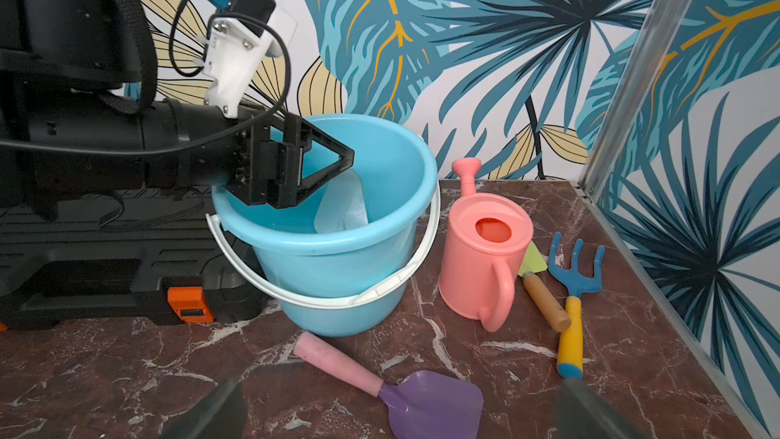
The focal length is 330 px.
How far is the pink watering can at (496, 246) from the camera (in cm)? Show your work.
Actual size ~ 8.6 cm
Edges: (446, 240), (526, 250)
Size in pixels = sqrt((526 - 446)**2 + (250 - 240)**2) = 81 px
Distance from the camera = focal length * actual size / size in pixels = 330 * 8.6 / 81 = 35.0 cm
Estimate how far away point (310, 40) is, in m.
0.527
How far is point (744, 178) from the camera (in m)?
0.398
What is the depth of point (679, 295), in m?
0.490
